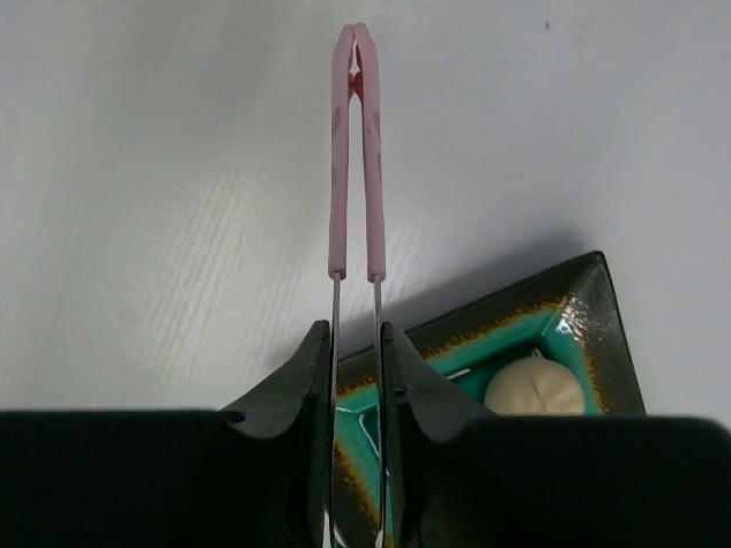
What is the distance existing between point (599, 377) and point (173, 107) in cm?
28.6

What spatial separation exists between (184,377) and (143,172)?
118 millimetres

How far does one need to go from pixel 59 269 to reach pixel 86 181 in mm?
50

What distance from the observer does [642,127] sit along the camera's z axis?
25.1cm

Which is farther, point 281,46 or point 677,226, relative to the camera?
point 677,226

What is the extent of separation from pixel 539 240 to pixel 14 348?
0.999ft

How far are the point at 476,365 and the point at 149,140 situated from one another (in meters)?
0.218

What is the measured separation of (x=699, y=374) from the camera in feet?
0.984

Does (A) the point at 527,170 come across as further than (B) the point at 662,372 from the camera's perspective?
No

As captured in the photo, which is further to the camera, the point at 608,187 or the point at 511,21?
the point at 608,187

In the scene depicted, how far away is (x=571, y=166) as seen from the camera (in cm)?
25.3

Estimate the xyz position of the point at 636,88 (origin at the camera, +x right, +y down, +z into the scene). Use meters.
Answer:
(0.150, -0.102, 0.245)

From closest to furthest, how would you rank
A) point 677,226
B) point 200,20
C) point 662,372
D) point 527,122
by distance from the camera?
1. point 200,20
2. point 527,122
3. point 677,226
4. point 662,372

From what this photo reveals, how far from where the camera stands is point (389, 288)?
260mm

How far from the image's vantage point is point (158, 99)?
22.4cm

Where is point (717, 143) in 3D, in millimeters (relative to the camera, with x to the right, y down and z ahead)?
(205, -76, 258)

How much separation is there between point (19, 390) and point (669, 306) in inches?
15.63

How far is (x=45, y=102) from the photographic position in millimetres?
219

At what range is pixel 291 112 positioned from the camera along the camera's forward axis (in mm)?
232

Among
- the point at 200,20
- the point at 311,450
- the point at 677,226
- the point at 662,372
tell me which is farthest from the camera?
the point at 662,372

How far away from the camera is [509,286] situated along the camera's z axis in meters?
0.249

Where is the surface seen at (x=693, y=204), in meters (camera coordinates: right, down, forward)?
(0.197, -0.042, 0.267)

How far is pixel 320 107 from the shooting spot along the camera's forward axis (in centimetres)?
23.2
